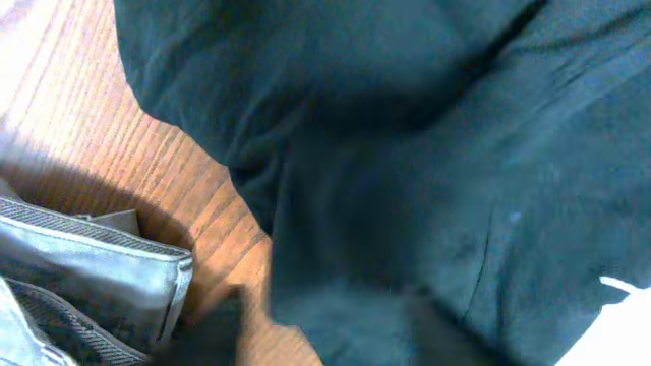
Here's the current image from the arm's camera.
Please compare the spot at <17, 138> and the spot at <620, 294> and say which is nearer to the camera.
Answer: the spot at <620, 294>
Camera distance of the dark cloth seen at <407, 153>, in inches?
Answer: 5.6 inches
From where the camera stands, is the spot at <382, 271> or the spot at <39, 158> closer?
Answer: the spot at <382, 271>
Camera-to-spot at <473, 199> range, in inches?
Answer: 5.4 inches
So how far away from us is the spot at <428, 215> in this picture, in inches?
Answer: 5.6 inches
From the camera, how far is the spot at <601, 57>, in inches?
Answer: 4.6 inches
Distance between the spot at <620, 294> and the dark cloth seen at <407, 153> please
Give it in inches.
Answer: 3.8 inches
